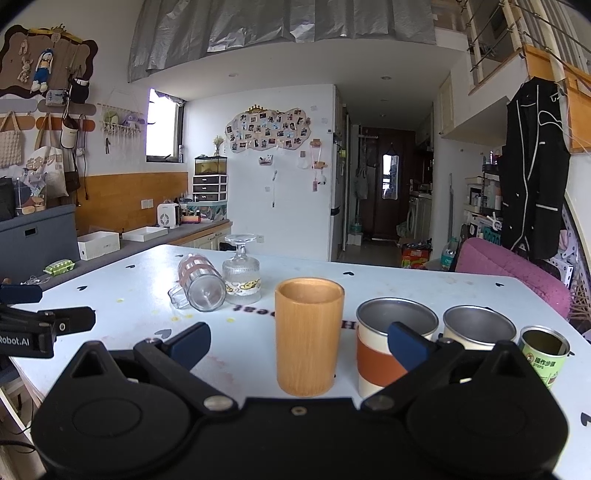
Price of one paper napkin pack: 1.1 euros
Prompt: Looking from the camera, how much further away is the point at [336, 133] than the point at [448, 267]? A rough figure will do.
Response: about 0.5 meters

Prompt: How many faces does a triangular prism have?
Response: A triangular prism has five faces.

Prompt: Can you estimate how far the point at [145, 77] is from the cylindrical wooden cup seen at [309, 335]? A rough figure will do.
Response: about 2.5 meters

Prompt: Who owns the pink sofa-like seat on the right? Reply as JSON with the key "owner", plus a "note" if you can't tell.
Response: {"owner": null, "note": "The photo doesn't show who owns it."}

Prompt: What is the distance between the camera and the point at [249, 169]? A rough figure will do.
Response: about 2.7 meters

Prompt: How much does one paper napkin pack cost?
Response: One paper napkin pack costs 1.1 euros.

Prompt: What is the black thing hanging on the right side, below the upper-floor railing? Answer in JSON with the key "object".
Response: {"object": "a black garment or garment bag with white piping"}

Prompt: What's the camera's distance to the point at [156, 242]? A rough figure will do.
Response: about 1.8 meters

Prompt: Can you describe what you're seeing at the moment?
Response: I see several cups and glass items on a white table in front of my black gripper, with a home interior with white walls, hanging bags and a hallway behind.

